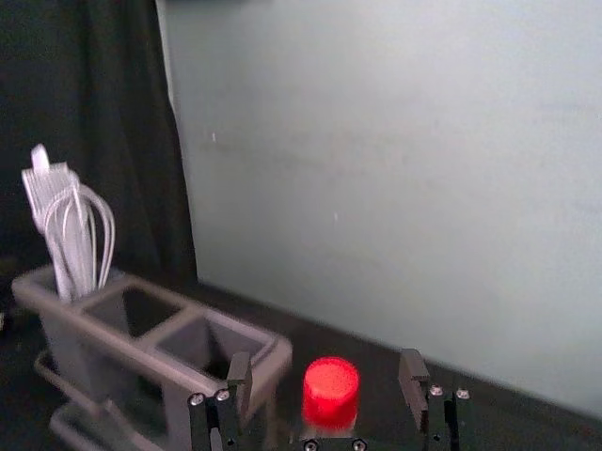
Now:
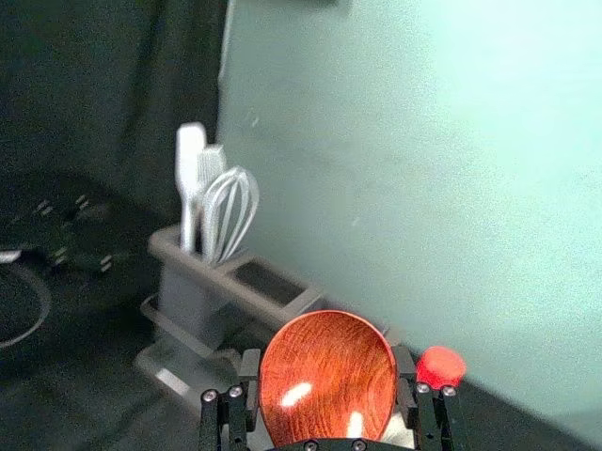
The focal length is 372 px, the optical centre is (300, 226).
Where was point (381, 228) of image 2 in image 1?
[364, 217]
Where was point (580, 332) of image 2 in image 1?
out of view
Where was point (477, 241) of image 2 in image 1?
[469, 208]
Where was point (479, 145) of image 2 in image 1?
[442, 100]
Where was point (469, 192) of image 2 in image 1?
[446, 155]
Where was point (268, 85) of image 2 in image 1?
[216, 95]
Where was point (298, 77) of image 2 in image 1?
[241, 78]
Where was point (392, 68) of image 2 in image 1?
[330, 41]
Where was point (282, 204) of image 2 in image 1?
[261, 214]
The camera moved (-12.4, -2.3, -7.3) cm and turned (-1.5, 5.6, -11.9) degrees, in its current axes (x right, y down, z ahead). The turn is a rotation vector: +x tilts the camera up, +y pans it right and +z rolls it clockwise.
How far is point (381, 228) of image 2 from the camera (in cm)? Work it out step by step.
Match in image 1: (364, 217)
Lens distortion: small
With the camera's turn undone = (364, 217) rotated by (1.5, -5.6, 11.9) degrees = (329, 217)
Disparity in x = 329 - 381 = -52 px
Pixels from centre = 329 - 300 = 29 px
Depth = (focal length · move right - pixels from centre · move ahead) / disparity = (372 · (-12.4) - 29 · (-7.3)) / (-52) = (-4612.8 - (-211.7)) / (-52) = -4401.1 / (-52) = 84.6 cm
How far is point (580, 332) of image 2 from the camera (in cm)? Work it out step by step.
Match in image 1: out of view, so can't triangulate
Depth ≈ 71.3 cm
